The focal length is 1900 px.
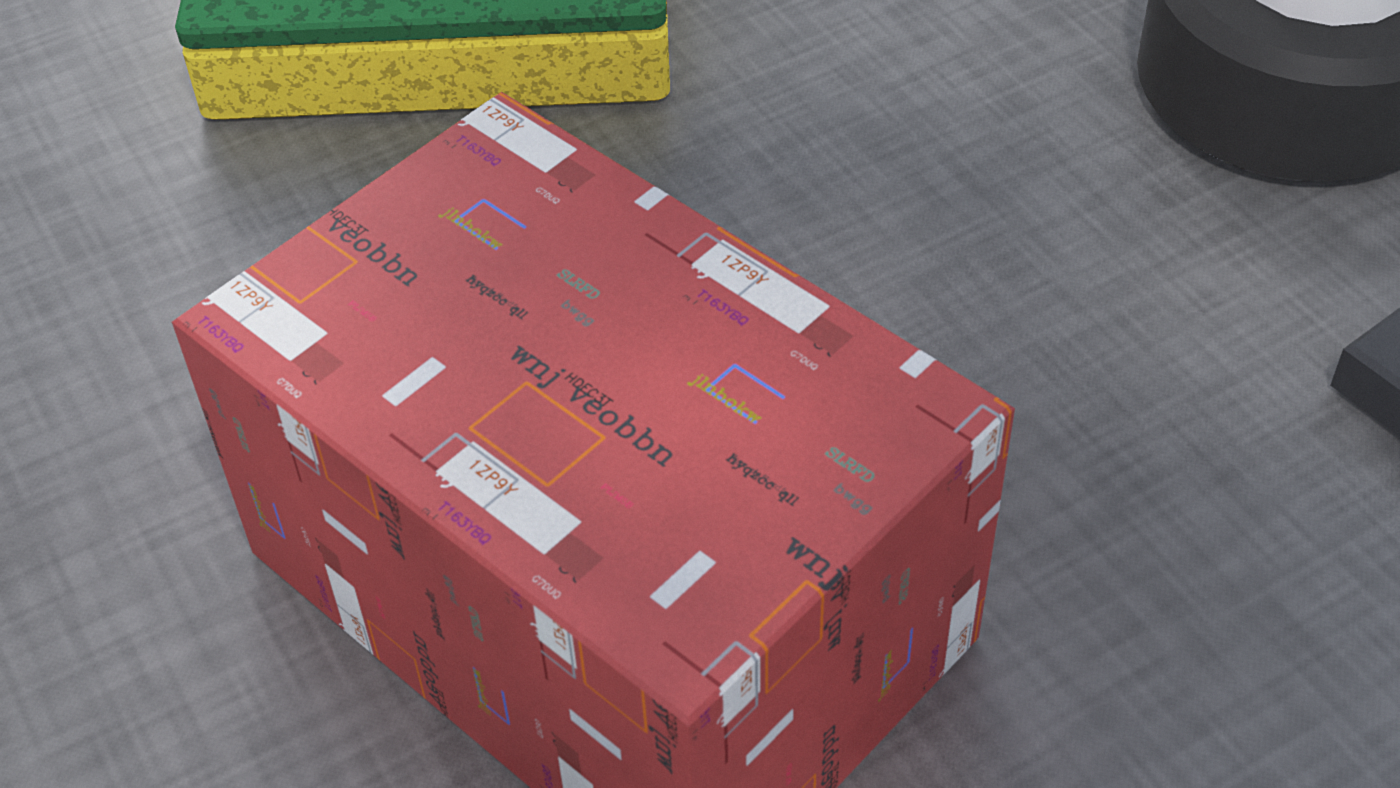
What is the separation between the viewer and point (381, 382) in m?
0.303

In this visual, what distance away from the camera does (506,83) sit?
43.8 centimetres

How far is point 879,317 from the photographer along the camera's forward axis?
1.312 ft

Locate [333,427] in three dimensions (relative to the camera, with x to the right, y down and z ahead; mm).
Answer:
(-57, 5, 297)

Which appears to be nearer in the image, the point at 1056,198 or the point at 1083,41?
the point at 1056,198

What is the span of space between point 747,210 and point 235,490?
0.135 meters

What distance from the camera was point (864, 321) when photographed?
0.309 metres

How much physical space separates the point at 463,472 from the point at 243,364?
0.044 metres

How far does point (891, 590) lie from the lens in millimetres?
297

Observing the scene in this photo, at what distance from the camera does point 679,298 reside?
1.028 feet

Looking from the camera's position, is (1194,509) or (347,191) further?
(347,191)

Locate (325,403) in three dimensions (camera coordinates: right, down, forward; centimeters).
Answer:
(-5.9, 0.2, 30.0)

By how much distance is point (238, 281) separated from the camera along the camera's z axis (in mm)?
318

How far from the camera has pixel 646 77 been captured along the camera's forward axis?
438 mm

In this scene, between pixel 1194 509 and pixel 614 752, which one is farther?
pixel 1194 509

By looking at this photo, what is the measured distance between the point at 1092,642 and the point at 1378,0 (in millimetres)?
156

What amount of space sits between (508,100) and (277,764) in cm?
12.6
